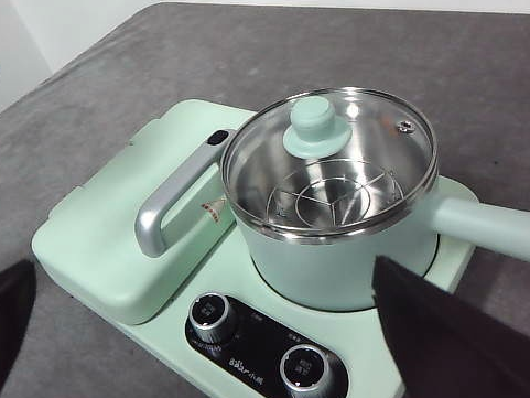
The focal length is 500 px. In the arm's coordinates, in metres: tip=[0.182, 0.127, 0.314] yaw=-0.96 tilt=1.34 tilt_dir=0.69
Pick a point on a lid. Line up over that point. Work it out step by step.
Lid: at (324, 151)
Spot straight below the gripper: below the image
Offset right in the image ~ 0.046 m
Offset up in the image ~ 0.201 m
Image right, in the arm's axes = (cos(yaw), sin(yaw)) = (cos(-0.96), sin(-0.96)) = (0.574, -0.819)
Image up, in the arm's axes = (-sin(yaw), cos(yaw)) = (0.819, 0.574)
Move = offset right * image right + offset up * image up = 0.046 * (0.574, -0.819) + 0.201 * (0.819, 0.574) = (0.191, 0.078) m
New position = tip + move = (0.182, 0.127) + (0.191, 0.078) = (0.373, 0.205) m
Distance to move = sqrt(0.191**2 + 0.078**2) = 0.206 m
Already lined up (within 0.02 m)? 0.206 >= 0.02, so no
